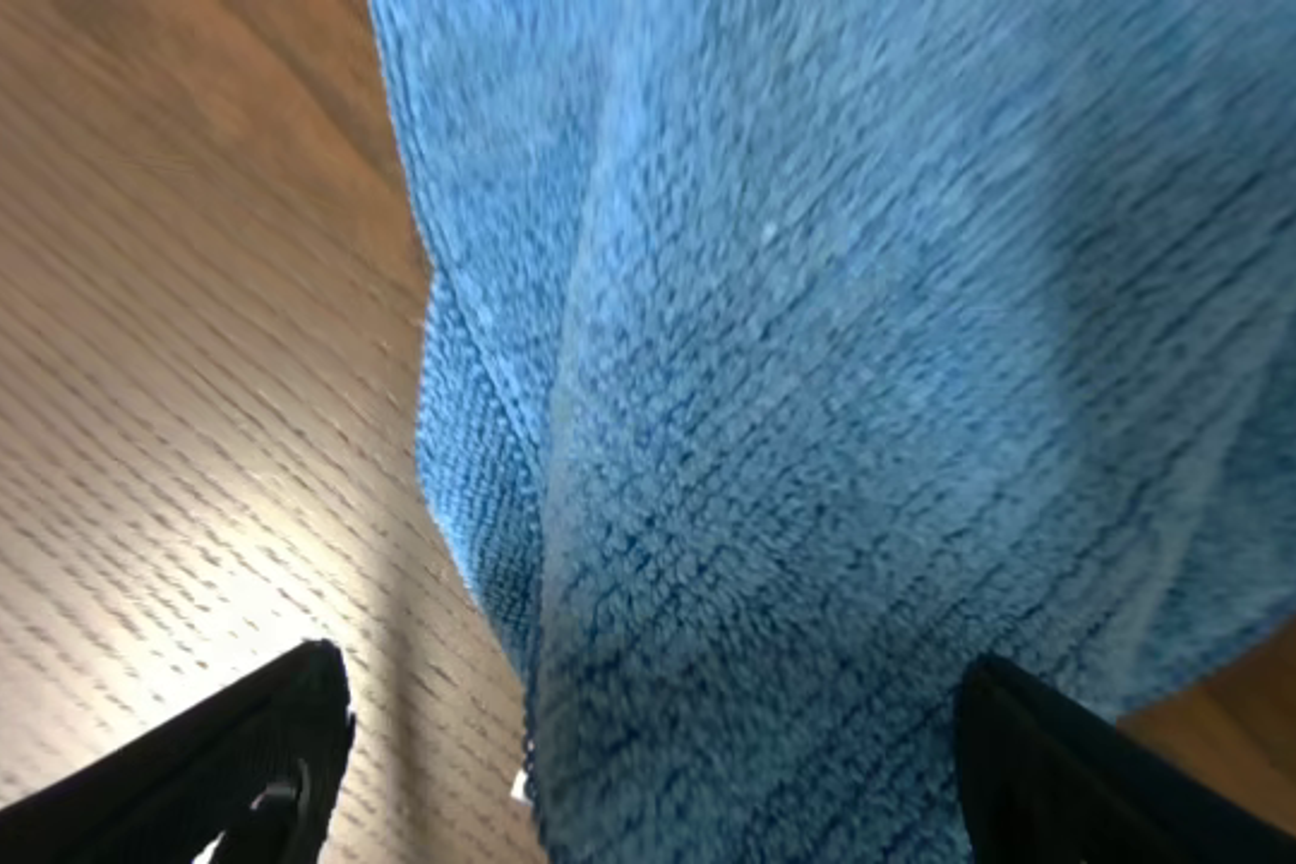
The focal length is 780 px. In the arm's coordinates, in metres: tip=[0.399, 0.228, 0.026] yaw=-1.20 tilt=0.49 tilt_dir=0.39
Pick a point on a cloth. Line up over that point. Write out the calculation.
Cloth: pixel (925, 382)
Spot straight below the gripper: (649, 664)
Error right in the image ≈ 0.044 m
Error up in the image ≈ 0.045 m
Image right, in the arm's axes = (cos(yaw), sin(yaw)) = (cos(-1.20), sin(-1.20)) = (0.362, -0.932)
Image up, in the arm's axes = (-sin(yaw), cos(yaw)) = (0.932, 0.362)
Move = error right × image right + error up × image up = 0.044 × (0.362, -0.932) + 0.045 × (0.932, 0.362) = (0.058, -0.025) m
New position = tip + move = (0.399, 0.228) + (0.058, -0.025) = (0.457, 0.203) m
Length of the move = √(0.058² + (-0.025)²) = 0.063 m
Lined up to begin with (within 0.02 m)? 0.063 ≥ 0.02, so no
